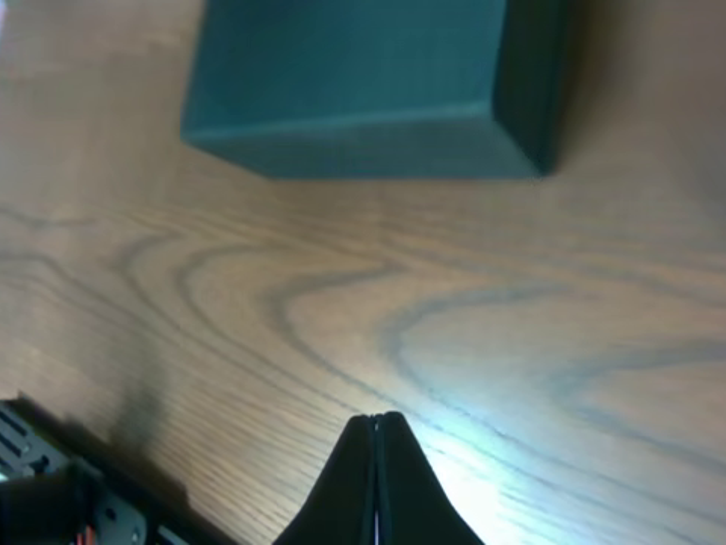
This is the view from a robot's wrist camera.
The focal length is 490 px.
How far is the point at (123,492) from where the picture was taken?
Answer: about 0.376 metres
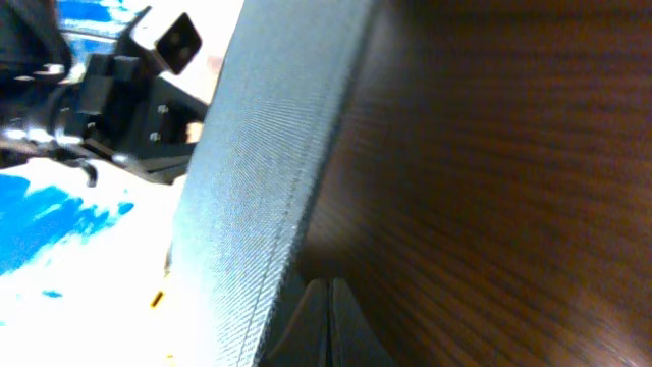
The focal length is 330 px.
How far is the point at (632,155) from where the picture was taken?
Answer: about 0.085 metres
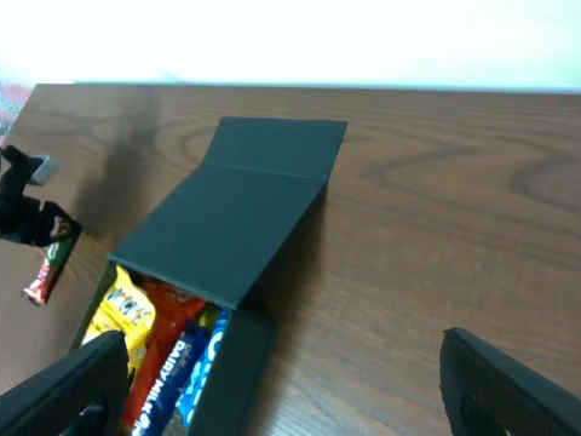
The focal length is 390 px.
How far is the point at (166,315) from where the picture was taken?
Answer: about 0.414 metres
